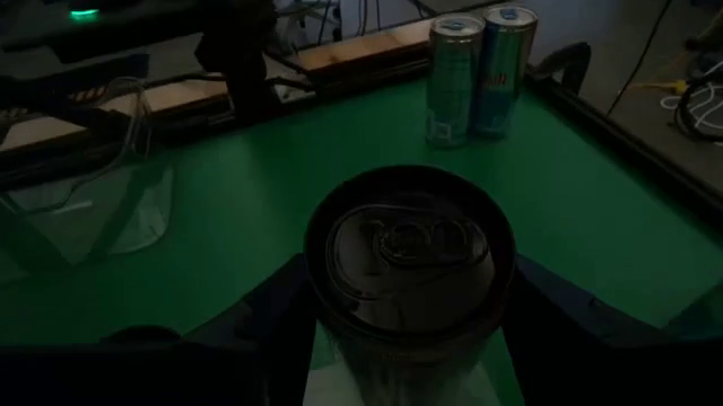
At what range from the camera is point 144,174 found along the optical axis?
0.456m

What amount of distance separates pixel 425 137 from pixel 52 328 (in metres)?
0.422

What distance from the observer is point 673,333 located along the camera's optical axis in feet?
0.828

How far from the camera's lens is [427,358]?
87 mm

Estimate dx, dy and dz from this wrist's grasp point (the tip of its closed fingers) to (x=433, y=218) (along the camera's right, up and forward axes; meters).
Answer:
(0.010, 0.014, 0.001)

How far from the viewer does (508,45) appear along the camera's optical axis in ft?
1.165

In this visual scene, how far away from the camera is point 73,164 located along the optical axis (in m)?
0.472

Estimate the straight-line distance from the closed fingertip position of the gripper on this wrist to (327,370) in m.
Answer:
0.202

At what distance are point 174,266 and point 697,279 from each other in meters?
0.466

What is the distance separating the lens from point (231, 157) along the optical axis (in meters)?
0.465

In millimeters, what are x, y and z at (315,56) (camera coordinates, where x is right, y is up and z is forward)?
(-80, 249, 613)

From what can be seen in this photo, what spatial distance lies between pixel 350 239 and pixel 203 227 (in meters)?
0.330

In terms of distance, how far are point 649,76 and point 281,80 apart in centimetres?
234.8

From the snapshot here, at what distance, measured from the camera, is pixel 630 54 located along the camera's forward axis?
7.180 feet

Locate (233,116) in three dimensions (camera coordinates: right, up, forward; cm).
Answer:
(-18.0, 12.2, 50.5)

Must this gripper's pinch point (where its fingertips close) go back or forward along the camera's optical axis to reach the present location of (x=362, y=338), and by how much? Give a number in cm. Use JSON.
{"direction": "back", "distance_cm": 2.2}

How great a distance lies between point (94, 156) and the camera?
477 millimetres

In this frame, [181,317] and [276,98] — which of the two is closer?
[181,317]

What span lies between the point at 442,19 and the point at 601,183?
0.236 meters

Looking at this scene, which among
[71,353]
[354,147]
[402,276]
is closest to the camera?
[71,353]

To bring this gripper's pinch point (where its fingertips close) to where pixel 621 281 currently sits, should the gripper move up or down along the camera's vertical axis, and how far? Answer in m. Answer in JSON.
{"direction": "down", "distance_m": 0.046}

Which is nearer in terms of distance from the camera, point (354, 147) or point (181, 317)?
point (181, 317)

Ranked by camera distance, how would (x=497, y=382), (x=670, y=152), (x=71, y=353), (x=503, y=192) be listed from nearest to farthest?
(x=71, y=353) → (x=497, y=382) → (x=503, y=192) → (x=670, y=152)

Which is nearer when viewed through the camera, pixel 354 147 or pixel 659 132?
pixel 354 147

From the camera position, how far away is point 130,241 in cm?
38.2

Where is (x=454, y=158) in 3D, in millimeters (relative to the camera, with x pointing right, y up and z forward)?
(106, 54, 427)

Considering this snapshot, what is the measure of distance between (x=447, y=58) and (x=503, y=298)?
32.0cm
